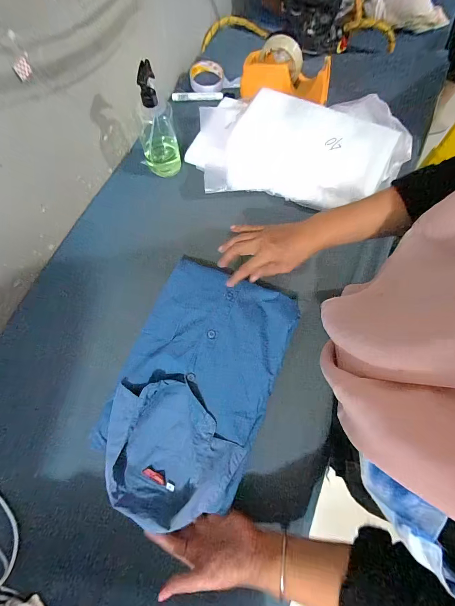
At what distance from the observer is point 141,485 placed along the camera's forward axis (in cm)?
40.5

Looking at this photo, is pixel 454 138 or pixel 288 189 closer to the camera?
pixel 288 189

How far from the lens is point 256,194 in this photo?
1.934ft

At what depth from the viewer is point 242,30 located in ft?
2.599

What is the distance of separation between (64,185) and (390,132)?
25.16 inches

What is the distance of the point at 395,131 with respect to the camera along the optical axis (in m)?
0.572

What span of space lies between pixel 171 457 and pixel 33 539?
0.777 feet

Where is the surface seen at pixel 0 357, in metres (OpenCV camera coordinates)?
(-0.395, 0.095, 0.495)

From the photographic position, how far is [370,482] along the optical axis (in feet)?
0.830

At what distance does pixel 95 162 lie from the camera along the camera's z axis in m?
0.567

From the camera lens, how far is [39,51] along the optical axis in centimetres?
39.8

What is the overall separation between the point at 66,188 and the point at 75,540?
585 mm

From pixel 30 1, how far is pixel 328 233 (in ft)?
1.604

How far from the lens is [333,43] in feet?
2.433

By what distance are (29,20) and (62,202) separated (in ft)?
0.798

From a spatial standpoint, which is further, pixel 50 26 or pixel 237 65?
pixel 237 65

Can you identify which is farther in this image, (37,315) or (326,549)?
(37,315)

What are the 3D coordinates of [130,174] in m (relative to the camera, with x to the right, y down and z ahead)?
(-0.208, -0.275, 0.609)

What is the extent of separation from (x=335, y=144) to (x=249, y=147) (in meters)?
0.172

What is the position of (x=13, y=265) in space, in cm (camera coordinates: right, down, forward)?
(-37.2, -6.5, 49.5)

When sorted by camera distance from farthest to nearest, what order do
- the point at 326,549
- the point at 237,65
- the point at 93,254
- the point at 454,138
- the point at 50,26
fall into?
the point at 237,65
the point at 454,138
the point at 93,254
the point at 50,26
the point at 326,549

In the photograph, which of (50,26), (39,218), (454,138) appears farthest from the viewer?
(454,138)

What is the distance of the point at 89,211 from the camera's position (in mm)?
575
